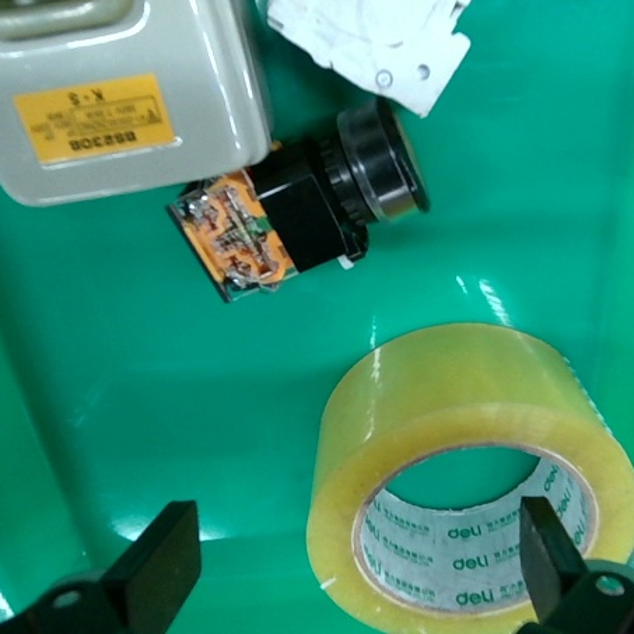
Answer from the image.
Where's the orange board located at column 235, row 234 relative to the claw, left or right?

left

Side of the grey switch box located at column 100, row 67 with respect to the end effector: left or right?

left

In the end effector's frame, where vertically is the orange board located at column 235, row 234 compared with the gripper's line of pointing?

up by 82 mm

